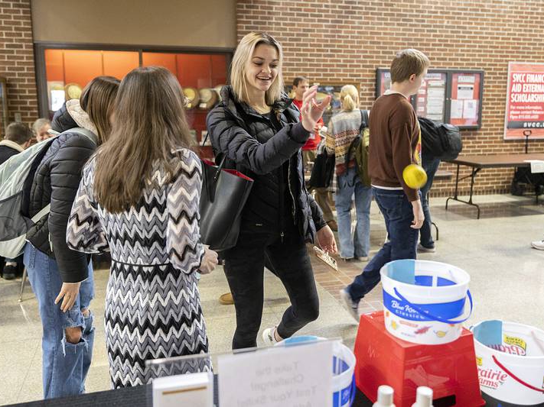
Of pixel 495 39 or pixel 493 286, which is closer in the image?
pixel 493 286

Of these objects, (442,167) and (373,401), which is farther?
(442,167)

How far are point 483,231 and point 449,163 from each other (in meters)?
2.75

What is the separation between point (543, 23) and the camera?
8.49 m

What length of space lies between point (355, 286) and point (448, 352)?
2.20m

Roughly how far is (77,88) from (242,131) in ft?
17.7

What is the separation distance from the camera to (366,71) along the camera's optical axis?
7.73 m

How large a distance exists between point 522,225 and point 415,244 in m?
4.04

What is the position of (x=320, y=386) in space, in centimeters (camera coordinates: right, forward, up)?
(9, 88, -33)

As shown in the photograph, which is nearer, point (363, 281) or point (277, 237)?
point (277, 237)

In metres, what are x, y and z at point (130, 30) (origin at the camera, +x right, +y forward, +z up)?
(-1.90, 6.61, 2.32)

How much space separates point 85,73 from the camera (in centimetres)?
691

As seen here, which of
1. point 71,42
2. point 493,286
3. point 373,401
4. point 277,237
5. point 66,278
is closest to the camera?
point 373,401

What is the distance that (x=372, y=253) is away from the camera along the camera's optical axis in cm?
519

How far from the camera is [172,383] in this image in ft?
2.73

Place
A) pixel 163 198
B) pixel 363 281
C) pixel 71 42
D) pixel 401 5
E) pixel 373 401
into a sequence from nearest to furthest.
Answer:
pixel 373 401 → pixel 163 198 → pixel 363 281 → pixel 71 42 → pixel 401 5

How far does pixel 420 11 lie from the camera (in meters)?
7.80

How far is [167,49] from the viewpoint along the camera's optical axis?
6815mm

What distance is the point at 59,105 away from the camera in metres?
6.61

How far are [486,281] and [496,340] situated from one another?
3.26m

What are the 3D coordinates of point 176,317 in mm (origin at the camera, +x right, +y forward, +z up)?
(-297, 1531, -354)

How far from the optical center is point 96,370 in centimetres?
278

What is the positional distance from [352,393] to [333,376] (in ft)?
0.47
